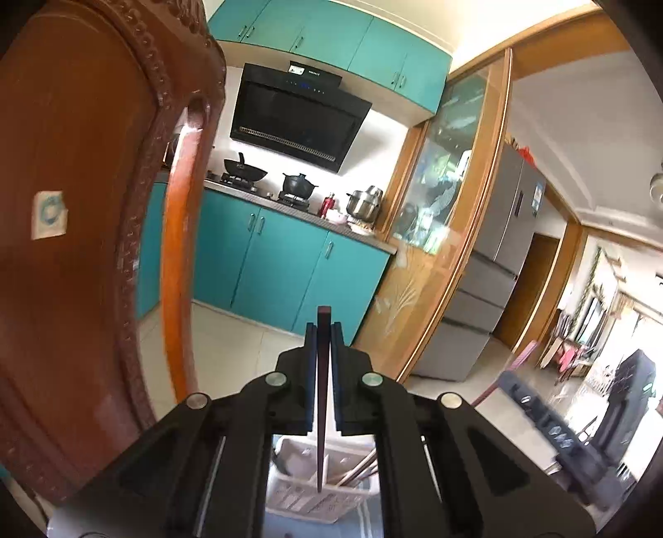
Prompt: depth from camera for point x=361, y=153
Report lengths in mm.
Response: 1886 millimeters, roughly.

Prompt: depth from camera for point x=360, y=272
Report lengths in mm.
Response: 1592 millimeters, roughly.

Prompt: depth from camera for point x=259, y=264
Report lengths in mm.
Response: 1510 millimeters, roughly.

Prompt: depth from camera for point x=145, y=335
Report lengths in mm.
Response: 1048 millimeters, roughly.

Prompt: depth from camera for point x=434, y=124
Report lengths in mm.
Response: 1511 millimeters, roughly.

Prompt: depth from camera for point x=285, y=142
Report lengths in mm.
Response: 1708 millimeters, roughly.

